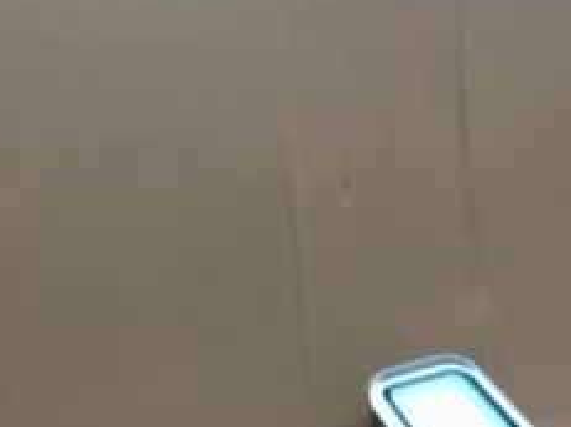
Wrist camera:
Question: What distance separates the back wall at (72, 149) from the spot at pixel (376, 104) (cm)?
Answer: about 23.7 cm

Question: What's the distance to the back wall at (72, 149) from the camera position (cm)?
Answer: about 60.3 cm

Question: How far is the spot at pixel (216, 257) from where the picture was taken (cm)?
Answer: about 64.6 cm

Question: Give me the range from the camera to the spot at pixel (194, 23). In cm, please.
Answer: about 61.0 cm

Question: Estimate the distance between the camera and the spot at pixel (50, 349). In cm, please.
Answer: about 62.5 cm

